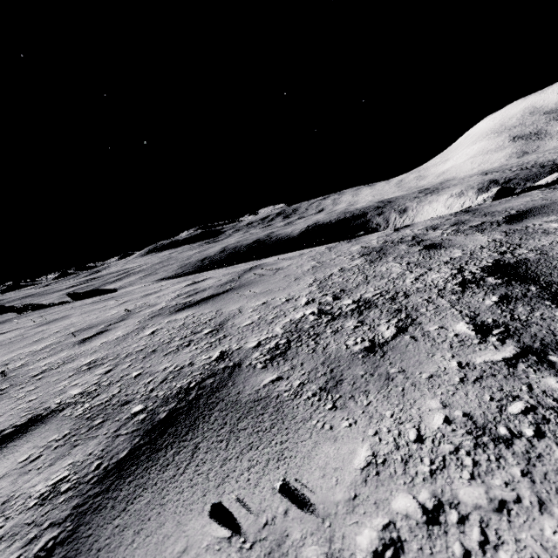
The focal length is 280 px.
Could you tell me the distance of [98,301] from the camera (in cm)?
788

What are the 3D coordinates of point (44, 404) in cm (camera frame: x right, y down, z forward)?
(-152, 81, 180)

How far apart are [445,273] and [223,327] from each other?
1839 millimetres

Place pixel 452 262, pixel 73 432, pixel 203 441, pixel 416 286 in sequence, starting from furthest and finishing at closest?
pixel 452 262
pixel 416 286
pixel 73 432
pixel 203 441

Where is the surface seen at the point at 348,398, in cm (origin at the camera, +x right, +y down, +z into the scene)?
(27, 47, 110)

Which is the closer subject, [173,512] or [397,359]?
[173,512]

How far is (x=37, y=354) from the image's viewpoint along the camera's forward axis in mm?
3211

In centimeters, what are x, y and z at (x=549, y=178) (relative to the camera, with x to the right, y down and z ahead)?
(873, -325, 899)

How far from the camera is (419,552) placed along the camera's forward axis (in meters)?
0.58

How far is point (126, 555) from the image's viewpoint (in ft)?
2.41

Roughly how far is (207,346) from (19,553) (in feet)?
4.16

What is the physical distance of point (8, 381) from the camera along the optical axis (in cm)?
250

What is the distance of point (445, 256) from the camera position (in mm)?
2633

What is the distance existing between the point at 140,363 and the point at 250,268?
352 cm

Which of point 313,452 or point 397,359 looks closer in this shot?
point 313,452

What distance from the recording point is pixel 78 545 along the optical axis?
0.80 m

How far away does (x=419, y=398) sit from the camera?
3.27ft

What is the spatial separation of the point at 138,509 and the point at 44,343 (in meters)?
3.86

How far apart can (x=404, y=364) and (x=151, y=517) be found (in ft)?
3.46

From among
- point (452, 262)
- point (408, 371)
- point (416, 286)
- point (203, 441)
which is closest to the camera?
point (203, 441)

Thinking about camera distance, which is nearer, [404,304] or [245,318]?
[404,304]

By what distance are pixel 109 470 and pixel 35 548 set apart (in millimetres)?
258

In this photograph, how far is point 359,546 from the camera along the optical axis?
619 mm
